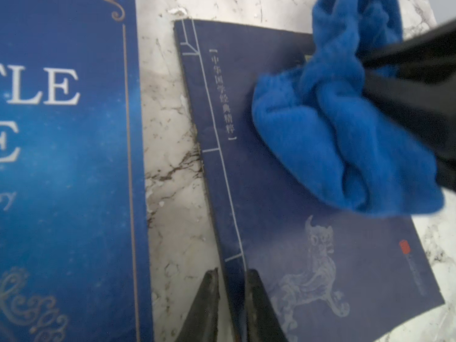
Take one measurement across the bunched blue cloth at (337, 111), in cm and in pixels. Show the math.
Actual size ≈ 10.9 cm
Edge pixels: (314, 5), (360, 212)
Size in the image = √((360 - 314)² + (212 - 5)²) = 212 px
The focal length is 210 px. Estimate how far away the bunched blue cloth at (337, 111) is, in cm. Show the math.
Distance = focal length · actual size / size in the image = 210 · 10.9 / 212 = 10.8 cm
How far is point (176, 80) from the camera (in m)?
0.115
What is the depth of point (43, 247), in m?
0.071
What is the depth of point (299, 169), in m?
0.108
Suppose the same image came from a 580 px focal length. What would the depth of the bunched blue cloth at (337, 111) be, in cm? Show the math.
Distance = focal length · actual size / size in the image = 580 · 10.9 / 212 = 29.8 cm
